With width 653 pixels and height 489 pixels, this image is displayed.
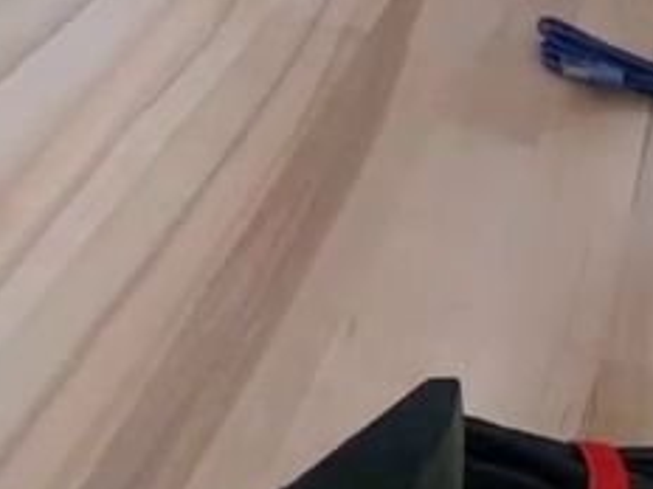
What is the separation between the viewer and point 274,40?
43.1 cm

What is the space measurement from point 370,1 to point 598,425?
0.831ft

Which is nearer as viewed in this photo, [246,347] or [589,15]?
[246,347]

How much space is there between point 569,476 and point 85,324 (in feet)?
0.539

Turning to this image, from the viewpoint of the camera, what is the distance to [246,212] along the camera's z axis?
1.166ft

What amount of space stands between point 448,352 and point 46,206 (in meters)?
0.151

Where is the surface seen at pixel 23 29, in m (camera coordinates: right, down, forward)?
(-0.122, -0.090, 0.418)

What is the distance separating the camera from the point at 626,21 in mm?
476

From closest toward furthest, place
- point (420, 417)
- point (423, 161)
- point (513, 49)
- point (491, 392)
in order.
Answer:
point (420, 417), point (491, 392), point (423, 161), point (513, 49)

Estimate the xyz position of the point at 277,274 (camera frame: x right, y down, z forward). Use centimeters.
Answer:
(-1.6, 1.1, 33.6)

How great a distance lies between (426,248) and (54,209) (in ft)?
0.434

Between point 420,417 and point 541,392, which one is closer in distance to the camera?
point 420,417

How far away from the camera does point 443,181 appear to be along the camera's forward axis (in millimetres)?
377

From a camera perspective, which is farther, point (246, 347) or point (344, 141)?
point (344, 141)

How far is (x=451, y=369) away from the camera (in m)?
0.312

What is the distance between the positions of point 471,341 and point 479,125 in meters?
0.122

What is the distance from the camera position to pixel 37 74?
0.399m

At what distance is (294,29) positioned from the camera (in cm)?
43.7

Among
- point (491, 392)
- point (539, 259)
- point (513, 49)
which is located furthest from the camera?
point (513, 49)

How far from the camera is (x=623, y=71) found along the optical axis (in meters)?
0.423

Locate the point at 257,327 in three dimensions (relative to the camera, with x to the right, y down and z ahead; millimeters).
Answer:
(-21, 28, 320)

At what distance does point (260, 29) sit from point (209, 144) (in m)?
0.082

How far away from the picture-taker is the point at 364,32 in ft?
1.448
